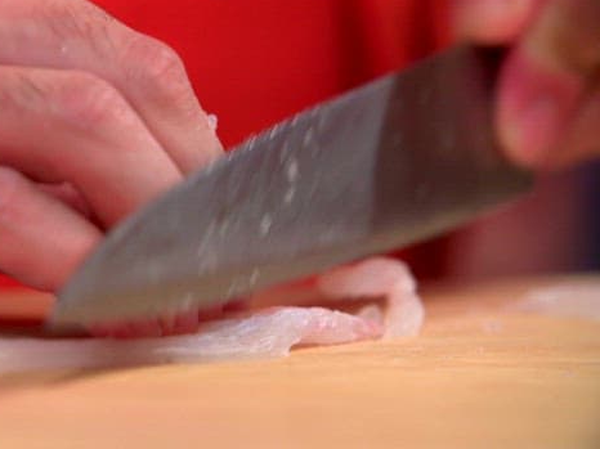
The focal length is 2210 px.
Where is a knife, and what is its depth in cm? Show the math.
Location: (310, 196)
Endpoints: (52, 315), (492, 111)
Span in pixels = √((492 − 52)² + (315 − 111)²) = 485 px
True span ≈ 12.5 cm
Depth = focal length × true span / span in pixels = 2210 × 12.5 / 485 = 57.0 cm
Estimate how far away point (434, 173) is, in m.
0.569
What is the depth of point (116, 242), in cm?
55.9
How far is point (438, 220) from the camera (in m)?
0.575
